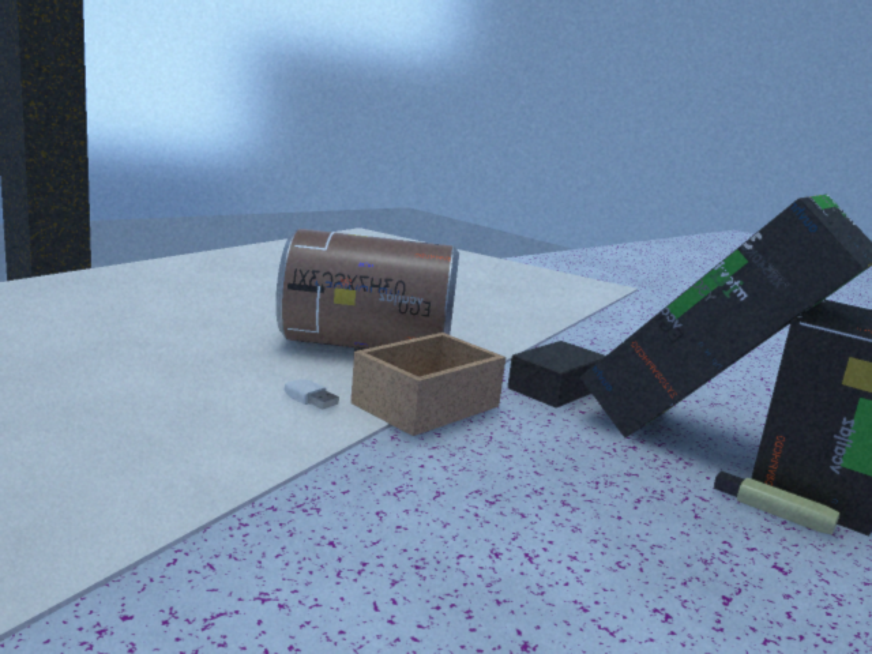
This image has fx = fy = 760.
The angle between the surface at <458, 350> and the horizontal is 89 degrees.
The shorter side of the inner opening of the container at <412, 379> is 1.6 inches.
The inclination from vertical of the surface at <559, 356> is 90 degrees.
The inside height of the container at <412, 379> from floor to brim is 1.0 inches.
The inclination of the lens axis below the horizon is 17 degrees.
